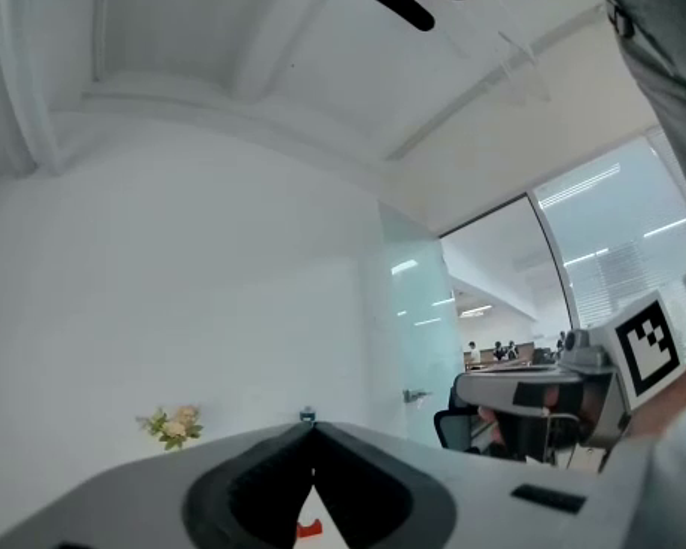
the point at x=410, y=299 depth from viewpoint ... 1.61 m
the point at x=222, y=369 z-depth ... 0.74 m
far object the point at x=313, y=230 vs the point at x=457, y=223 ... The point at x=457, y=223
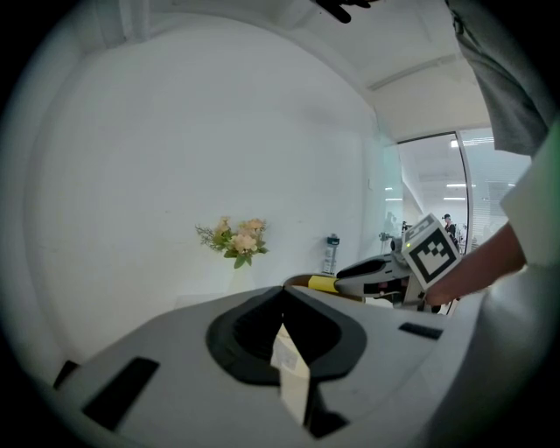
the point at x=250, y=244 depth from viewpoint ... 0.35 m
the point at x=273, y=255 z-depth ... 0.58 m
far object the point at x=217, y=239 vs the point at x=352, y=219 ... The point at x=352, y=219
